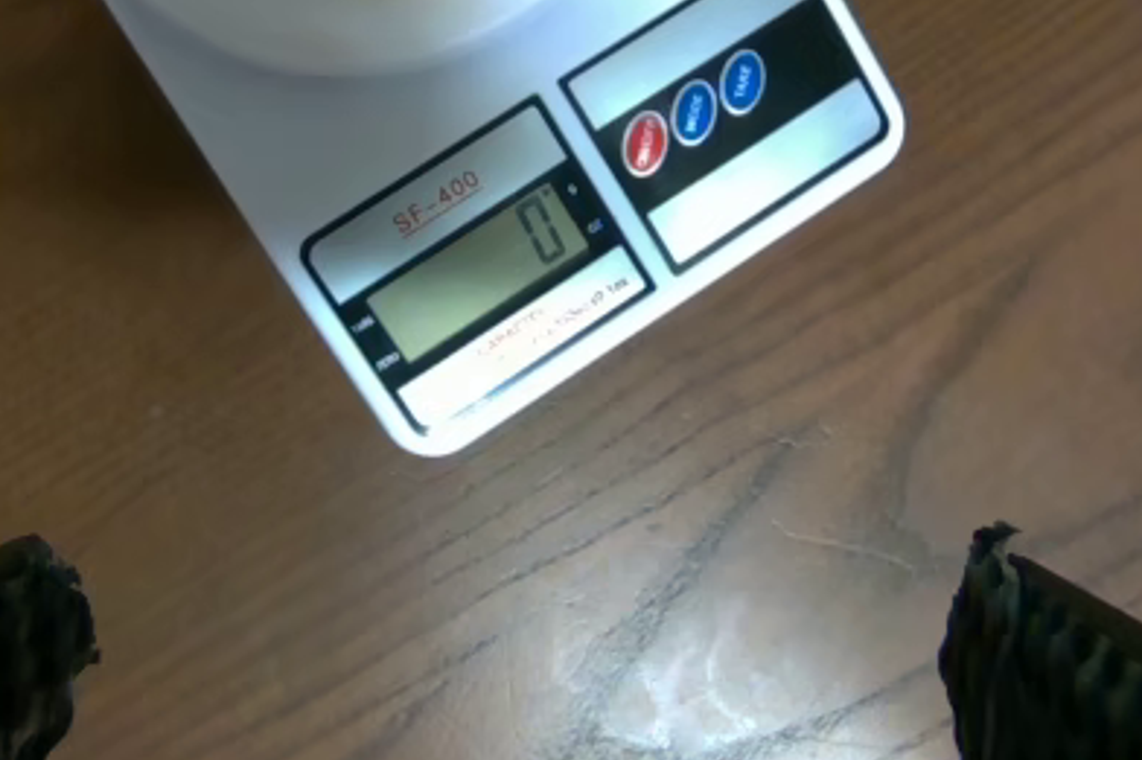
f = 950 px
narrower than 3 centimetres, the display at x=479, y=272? Yes
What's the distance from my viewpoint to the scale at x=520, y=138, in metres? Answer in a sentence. The distance from the camera to the scale at x=520, y=138 is 0.224 metres.
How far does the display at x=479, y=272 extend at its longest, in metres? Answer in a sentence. The estimated length of the display at x=479, y=272 is 0.051 metres.
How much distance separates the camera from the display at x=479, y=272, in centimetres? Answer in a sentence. From where the picture was taken, the display at x=479, y=272 is about 22.5 centimetres away.
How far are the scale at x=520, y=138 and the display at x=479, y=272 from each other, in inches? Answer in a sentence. The scale at x=520, y=138 and the display at x=479, y=272 sit about 1.3 inches from each other.
